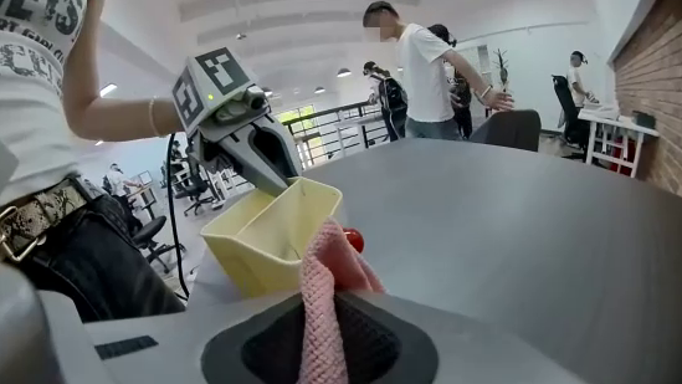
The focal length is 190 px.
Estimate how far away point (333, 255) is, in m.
0.099
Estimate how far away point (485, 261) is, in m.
0.160
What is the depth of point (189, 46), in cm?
288.7
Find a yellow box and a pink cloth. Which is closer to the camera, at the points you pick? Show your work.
Yellow box: pixel (275, 237), depth ≈ 18.5 cm
Pink cloth: pixel (332, 265), depth ≈ 9.8 cm
Depths: 9.8 < 18.5
Answer: pink cloth
